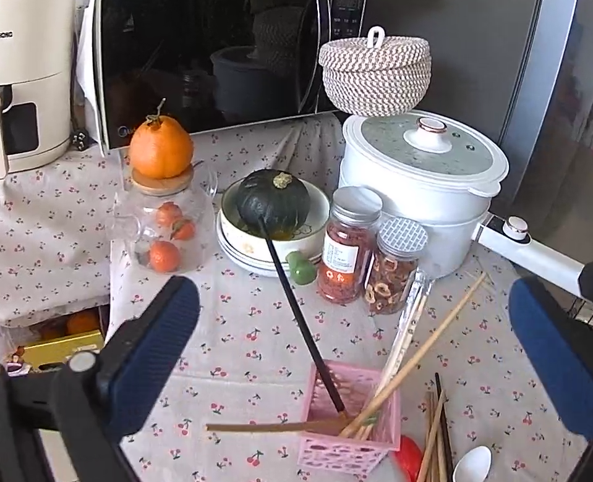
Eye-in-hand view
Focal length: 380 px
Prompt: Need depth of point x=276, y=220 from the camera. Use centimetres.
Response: Point x=276, y=220 appears at a camera distance of 48.2 centimetres.

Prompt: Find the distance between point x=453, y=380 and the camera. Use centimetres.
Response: From where the picture was taken, point x=453, y=380 is about 40.1 centimetres away.

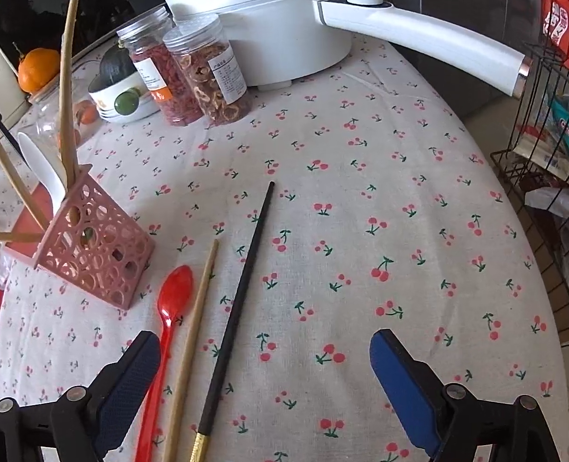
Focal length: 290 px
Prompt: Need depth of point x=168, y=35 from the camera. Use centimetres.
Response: Point x=168, y=35 appears at a camera distance of 21.8 centimetres.

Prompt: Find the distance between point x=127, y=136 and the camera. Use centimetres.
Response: From where the picture was taken, point x=127, y=136 is about 34.0 centimetres away.

